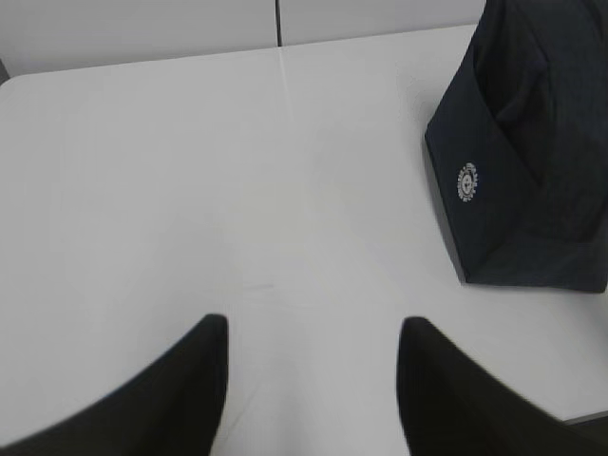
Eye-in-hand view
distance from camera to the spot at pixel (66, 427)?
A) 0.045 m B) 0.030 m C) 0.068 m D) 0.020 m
C
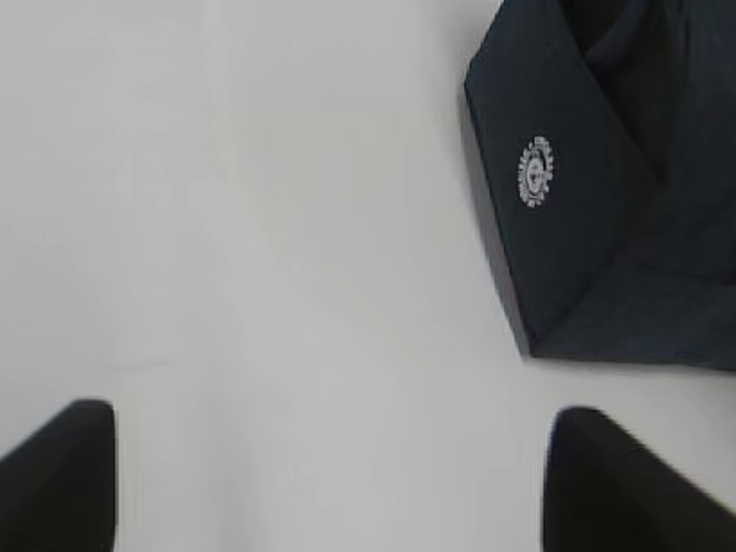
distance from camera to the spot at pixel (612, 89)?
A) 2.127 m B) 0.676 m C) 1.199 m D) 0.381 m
D
